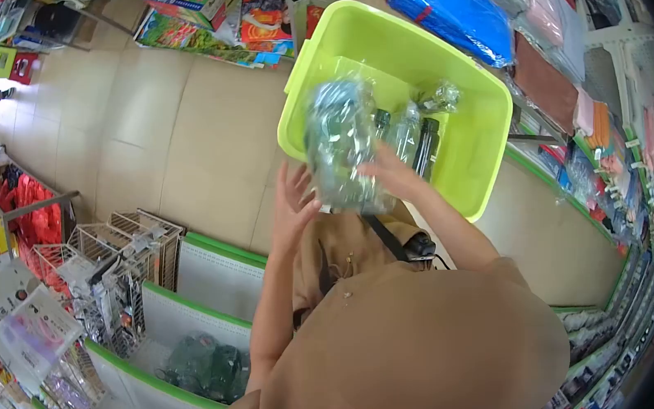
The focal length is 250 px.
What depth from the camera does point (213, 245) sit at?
1.217m

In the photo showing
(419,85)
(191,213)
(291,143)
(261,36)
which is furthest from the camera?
(191,213)

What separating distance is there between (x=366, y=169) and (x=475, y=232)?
0.655 ft

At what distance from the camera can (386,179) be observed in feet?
1.186

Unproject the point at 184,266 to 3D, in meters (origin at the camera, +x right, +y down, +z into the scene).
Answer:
(-0.726, 0.331, 1.130)

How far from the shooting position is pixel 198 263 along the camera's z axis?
1.140 metres

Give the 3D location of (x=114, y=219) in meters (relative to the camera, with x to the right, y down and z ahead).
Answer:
(-1.112, 0.095, 0.981)

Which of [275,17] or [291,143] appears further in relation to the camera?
[275,17]

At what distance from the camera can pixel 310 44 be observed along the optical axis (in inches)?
17.52

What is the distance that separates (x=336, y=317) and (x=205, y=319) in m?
0.763

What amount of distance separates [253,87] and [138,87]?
756 millimetres

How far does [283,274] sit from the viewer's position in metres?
0.377

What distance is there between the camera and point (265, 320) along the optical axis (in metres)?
0.369

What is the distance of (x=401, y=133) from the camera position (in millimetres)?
745

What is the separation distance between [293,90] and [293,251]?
1.033ft

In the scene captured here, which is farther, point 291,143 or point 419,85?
point 419,85

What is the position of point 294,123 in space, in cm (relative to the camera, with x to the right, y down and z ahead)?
(-6.5, -16.5, 49.2)

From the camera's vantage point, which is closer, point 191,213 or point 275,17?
point 275,17

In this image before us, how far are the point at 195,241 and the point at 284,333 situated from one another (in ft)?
3.198

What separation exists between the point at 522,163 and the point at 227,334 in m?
1.608

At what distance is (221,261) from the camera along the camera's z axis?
3.803 feet

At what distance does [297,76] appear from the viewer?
0.463 m

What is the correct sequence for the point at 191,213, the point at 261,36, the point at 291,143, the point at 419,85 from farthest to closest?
the point at 191,213
the point at 261,36
the point at 419,85
the point at 291,143
